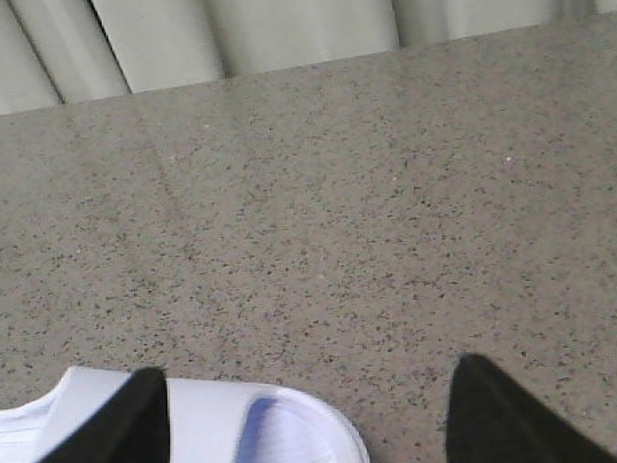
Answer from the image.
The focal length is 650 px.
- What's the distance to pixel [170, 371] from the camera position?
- Estimated at 340 millimeters.
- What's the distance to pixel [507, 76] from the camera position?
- Estimated at 504 millimeters.
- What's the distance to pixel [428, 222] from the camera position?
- Estimated at 388 millimeters.
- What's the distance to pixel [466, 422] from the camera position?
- Estimated at 104 millimeters.
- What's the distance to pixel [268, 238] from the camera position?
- Estimated at 410 millimeters.
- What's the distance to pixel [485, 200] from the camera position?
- Estimated at 393 millimeters.
